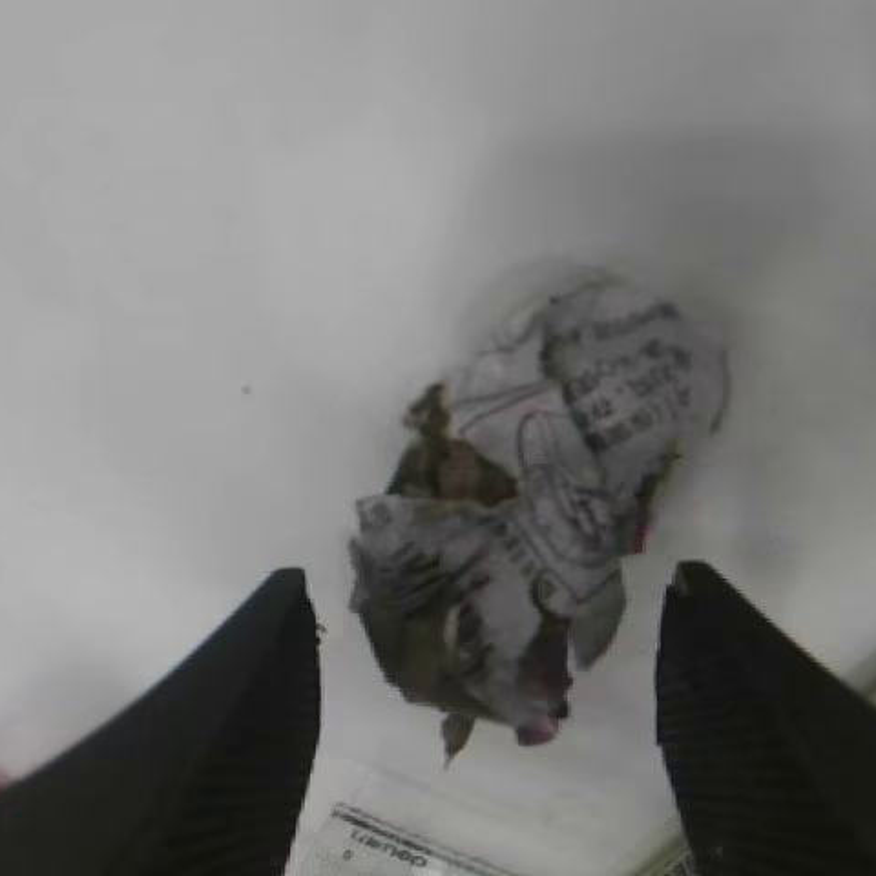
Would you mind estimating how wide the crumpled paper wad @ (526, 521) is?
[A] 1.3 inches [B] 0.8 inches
[A] 1.3 inches
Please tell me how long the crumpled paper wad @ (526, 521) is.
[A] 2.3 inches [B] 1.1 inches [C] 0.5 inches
[A] 2.3 inches
